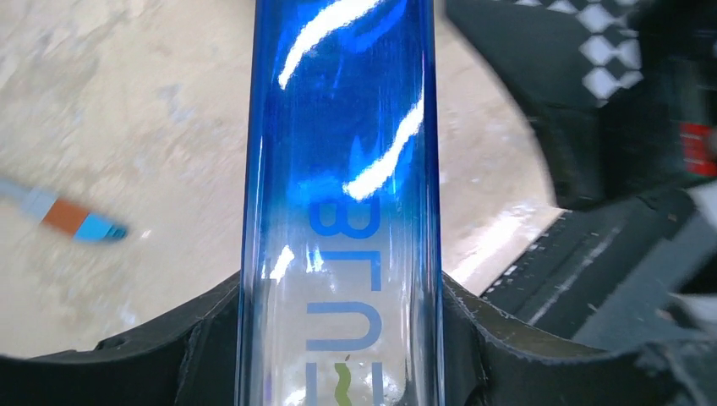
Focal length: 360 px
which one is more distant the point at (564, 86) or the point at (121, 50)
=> The point at (121, 50)
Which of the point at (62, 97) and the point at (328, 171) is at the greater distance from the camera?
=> The point at (62, 97)
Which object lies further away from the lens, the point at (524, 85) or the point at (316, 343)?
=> The point at (524, 85)
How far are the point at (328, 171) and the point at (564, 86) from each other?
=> 5.2 in
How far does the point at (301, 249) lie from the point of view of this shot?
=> 4.1 in
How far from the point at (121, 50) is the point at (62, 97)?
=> 3.6 in
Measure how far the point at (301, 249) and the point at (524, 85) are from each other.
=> 5.3 in
